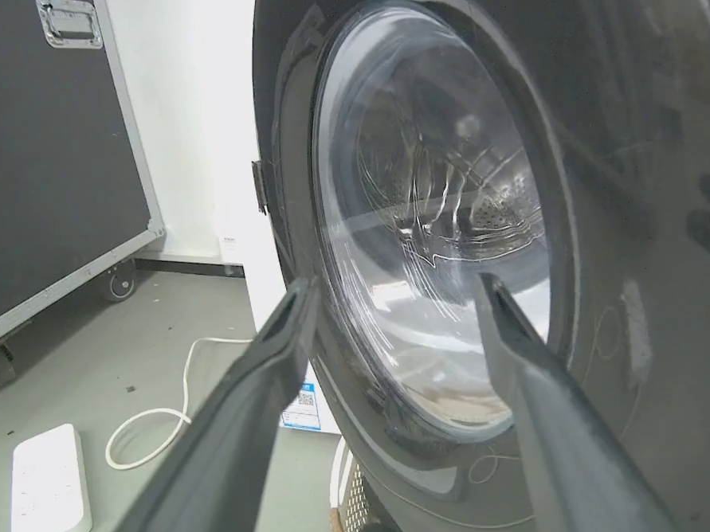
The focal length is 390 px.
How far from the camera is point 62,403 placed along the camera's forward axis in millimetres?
862

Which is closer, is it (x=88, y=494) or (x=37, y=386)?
(x=88, y=494)

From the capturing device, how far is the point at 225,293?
1205mm

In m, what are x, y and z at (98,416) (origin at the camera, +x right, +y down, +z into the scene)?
(-0.500, 0.297, 0.817)

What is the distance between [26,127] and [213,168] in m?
0.394

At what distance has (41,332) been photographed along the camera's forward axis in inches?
43.70

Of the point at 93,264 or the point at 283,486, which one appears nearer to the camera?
the point at 283,486

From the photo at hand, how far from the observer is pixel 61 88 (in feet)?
3.062

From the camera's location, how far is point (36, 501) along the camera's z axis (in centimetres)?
62.7

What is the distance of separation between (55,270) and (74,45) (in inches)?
20.46

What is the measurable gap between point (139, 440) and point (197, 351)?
24.8 centimetres

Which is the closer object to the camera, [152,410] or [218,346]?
[152,410]

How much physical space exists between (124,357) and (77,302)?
15.43 inches

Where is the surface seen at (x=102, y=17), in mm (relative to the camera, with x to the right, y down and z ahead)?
(-614, -608, 994)

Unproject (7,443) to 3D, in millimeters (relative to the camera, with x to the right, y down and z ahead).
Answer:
(-646, 331, 777)

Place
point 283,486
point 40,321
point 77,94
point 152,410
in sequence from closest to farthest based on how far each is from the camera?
point 283,486 → point 152,410 → point 77,94 → point 40,321

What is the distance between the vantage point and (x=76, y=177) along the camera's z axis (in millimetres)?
994

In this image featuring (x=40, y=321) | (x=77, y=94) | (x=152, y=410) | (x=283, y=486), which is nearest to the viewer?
(x=283, y=486)

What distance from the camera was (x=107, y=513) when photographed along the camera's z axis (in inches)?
24.79

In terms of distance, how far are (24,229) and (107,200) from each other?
21.6 centimetres

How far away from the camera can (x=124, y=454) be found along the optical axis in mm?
727

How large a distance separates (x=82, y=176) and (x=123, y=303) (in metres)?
0.384

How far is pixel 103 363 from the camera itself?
37.98 inches
